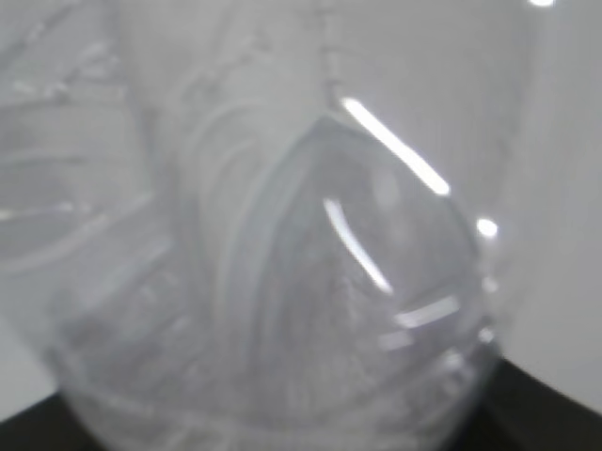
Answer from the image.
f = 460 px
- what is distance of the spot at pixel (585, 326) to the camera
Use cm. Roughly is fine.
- 27 cm
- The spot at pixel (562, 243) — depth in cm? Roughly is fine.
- 29 cm
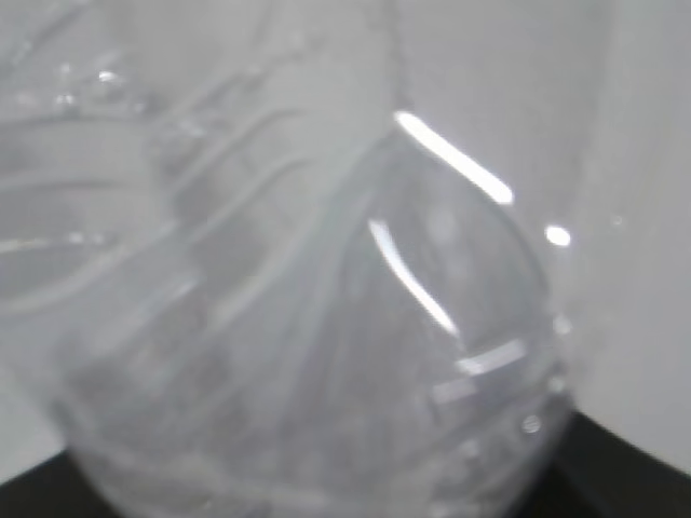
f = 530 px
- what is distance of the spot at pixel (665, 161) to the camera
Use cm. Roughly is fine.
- 31 cm
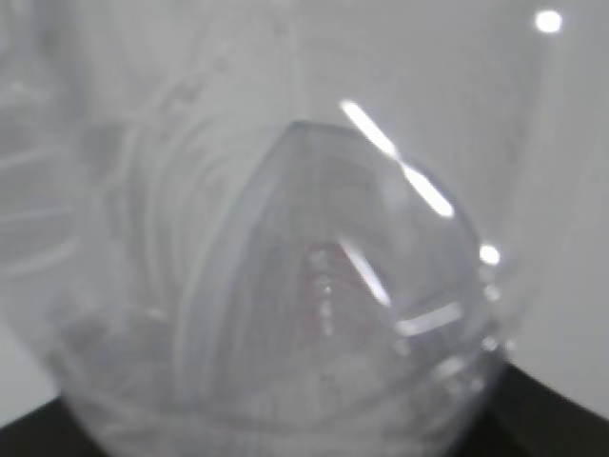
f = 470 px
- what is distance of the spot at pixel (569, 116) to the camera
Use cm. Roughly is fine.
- 34 cm
